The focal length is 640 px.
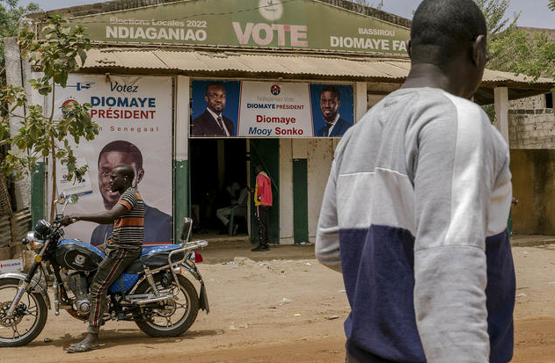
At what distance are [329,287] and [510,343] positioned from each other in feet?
26.7

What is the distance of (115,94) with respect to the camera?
11341mm

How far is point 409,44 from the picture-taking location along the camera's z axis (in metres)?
1.68

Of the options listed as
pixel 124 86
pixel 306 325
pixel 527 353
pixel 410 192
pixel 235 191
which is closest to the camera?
pixel 410 192

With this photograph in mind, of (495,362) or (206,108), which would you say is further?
(206,108)

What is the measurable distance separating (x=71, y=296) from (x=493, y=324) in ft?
18.5

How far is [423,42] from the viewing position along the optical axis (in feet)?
5.27

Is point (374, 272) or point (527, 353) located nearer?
point (374, 272)

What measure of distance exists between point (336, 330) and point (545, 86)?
9.88 m

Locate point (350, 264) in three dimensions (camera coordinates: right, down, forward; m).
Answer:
(0.18, 0.20, 1.59)

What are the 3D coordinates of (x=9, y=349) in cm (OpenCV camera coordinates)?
(-254, 159, 612)

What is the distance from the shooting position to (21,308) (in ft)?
20.4

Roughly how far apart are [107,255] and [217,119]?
6.16m

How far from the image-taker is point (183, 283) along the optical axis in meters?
6.45

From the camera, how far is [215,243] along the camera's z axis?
14.4 m

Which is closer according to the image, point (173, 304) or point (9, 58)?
point (173, 304)

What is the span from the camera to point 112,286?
20.7ft

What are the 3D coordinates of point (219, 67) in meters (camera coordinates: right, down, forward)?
(-1.06, -2.09, 11.71)

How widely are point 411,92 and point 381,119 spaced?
3.8 inches

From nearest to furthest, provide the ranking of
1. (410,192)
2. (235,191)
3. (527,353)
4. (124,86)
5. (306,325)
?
1. (410,192)
2. (527,353)
3. (306,325)
4. (124,86)
5. (235,191)

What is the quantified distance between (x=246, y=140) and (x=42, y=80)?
6.87 m

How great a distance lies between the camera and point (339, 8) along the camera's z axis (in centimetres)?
1390

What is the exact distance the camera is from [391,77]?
40.9ft
